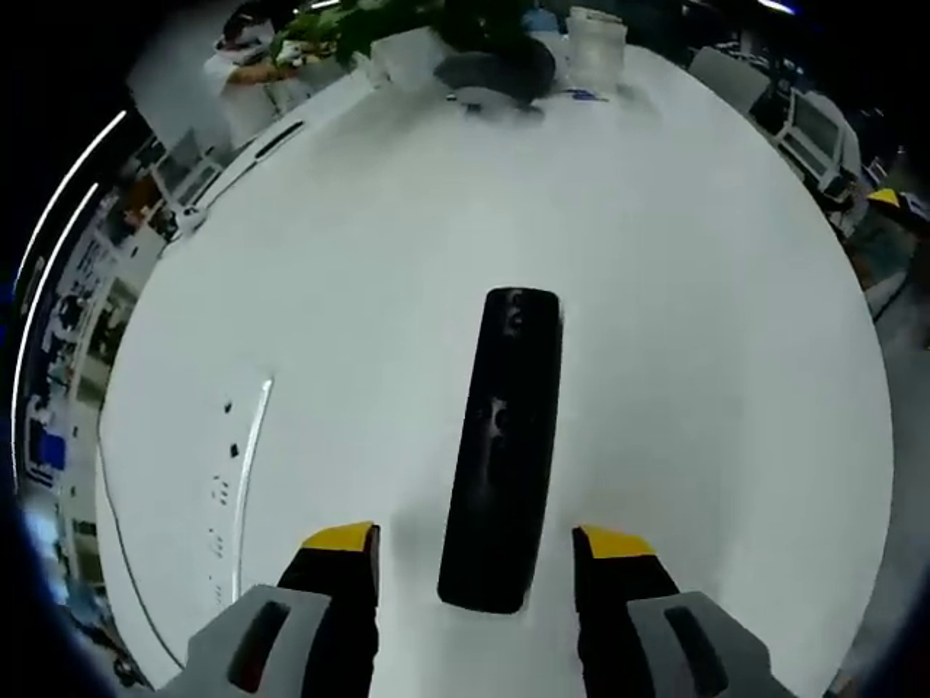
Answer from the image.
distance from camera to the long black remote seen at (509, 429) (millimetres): 138
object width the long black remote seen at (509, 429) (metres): 0.04
